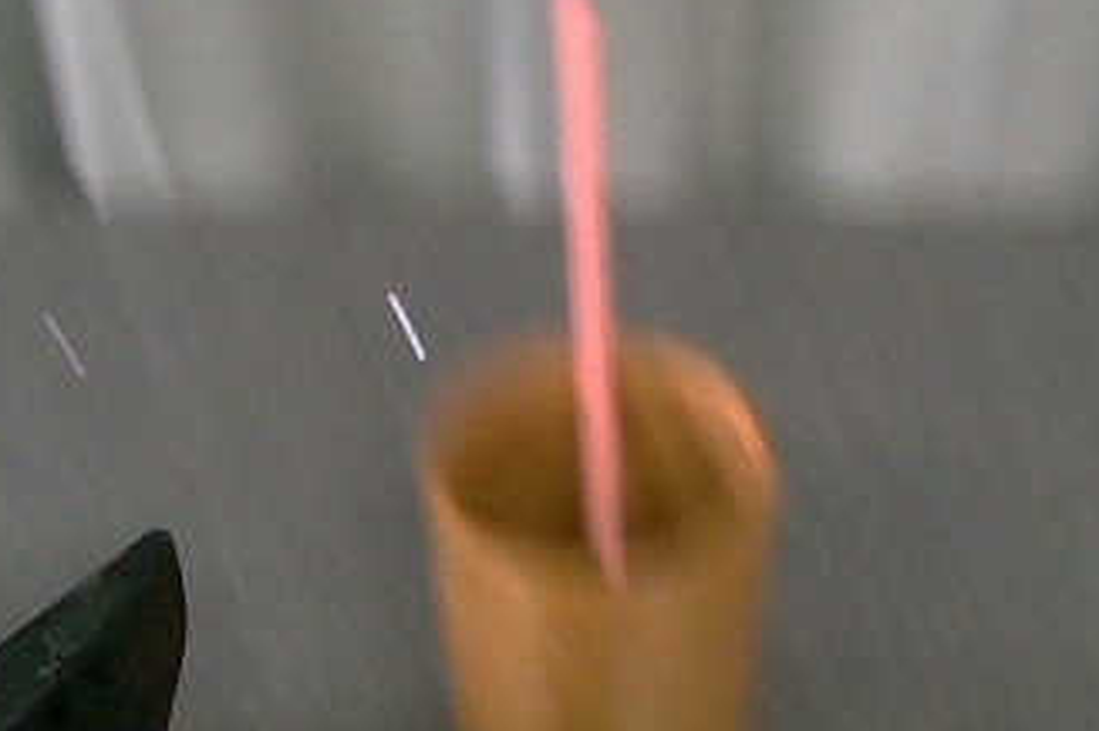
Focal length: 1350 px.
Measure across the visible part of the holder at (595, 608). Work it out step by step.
Physical size: about 7.6 cm
Opposite edges: (439, 618), (760, 618)
Size in the image = 760 - 439 = 321 px
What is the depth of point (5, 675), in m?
0.081
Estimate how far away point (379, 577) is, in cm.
44.6
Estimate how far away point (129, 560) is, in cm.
9.4
